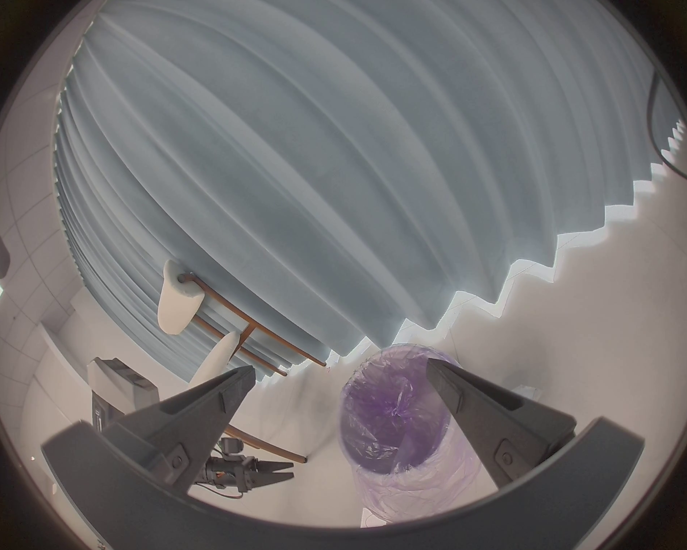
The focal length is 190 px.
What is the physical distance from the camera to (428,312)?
506 mm

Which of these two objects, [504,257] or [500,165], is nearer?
[500,165]

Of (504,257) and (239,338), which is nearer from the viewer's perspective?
(504,257)

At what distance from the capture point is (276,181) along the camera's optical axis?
43.2cm

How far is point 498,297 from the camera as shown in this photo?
420 millimetres

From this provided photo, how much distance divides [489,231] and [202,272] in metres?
0.907

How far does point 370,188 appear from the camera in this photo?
397 millimetres

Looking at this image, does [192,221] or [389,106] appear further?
[192,221]

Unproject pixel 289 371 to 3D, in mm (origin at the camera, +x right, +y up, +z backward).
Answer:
(-323, -572, -1024)

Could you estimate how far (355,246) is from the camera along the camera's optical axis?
0.410 meters

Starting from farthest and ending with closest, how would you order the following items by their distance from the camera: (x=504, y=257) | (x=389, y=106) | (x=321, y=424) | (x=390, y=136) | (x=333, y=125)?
1. (x=321, y=424)
2. (x=504, y=257)
3. (x=333, y=125)
4. (x=390, y=136)
5. (x=389, y=106)

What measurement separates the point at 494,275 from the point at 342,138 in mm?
488

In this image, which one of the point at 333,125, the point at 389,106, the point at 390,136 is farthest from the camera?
the point at 333,125

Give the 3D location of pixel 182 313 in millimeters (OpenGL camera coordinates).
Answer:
(-708, -168, -666)

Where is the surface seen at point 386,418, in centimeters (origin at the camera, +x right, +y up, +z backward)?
(8.9, -29.4, -32.4)

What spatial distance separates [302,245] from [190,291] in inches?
16.67

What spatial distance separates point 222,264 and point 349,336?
53.5 cm

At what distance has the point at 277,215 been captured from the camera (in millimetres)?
447

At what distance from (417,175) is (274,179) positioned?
337mm

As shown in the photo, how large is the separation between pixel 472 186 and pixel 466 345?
41.1 cm

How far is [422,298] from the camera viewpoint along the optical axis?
0.488 meters

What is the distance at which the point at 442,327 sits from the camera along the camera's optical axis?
55.4 cm

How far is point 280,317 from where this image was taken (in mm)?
742
